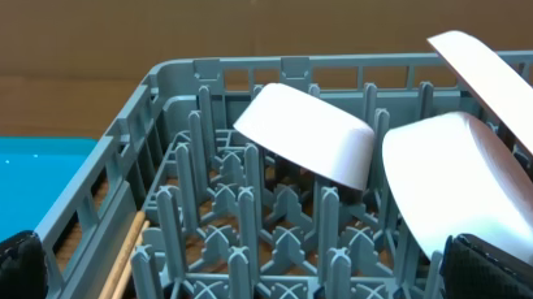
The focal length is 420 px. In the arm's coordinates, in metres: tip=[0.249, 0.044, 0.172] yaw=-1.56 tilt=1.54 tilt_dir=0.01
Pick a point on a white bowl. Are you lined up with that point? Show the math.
White bowl: pixel (293, 122)
Where the gripper would land if it went straight down: below the image
Error right in the image ≈ 0.031 m
Error up in the image ≈ 0.201 m
Image right, in the arm's axes = (cos(yaw), sin(yaw)) = (cos(-1.56), sin(-1.56)) = (0.011, -1.000)
Image up, in the arm's axes = (-sin(yaw), cos(yaw)) = (1.000, 0.011)
Move = error right × image right + error up × image up = 0.031 × (0.011, -1.000) + 0.201 × (1.000, 0.011) = (0.201, -0.029) m
Target = tip + move = (0.249, 0.044) + (0.201, -0.029) = (0.450, 0.015) m
Length of the move = √(0.201² + (-0.029)²) = 0.203 m
Lined up (within 0.02 m)? 0.203 ≥ 0.02, so no
